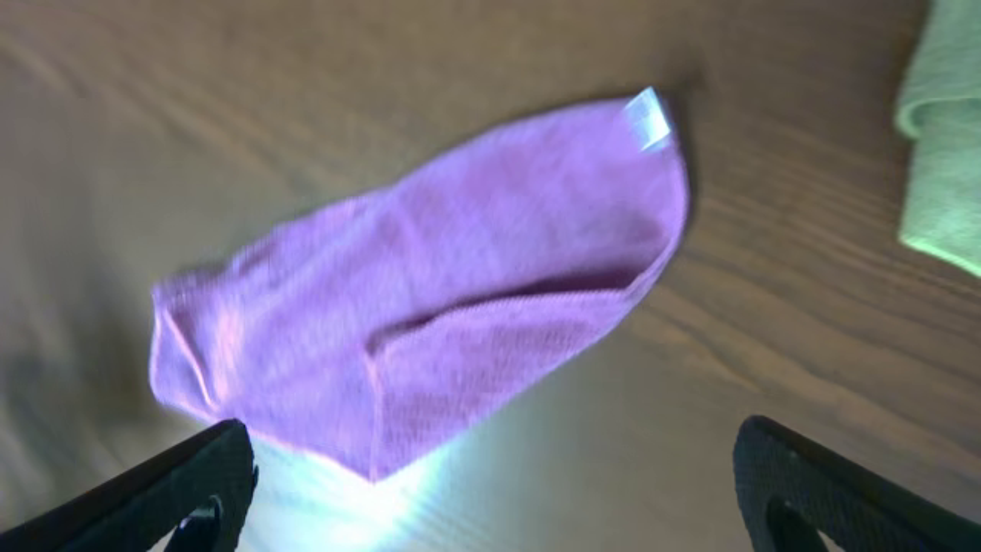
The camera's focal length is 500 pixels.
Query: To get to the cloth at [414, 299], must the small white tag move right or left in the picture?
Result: left
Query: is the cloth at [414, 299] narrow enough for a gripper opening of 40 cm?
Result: Yes
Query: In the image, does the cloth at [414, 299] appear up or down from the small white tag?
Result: down
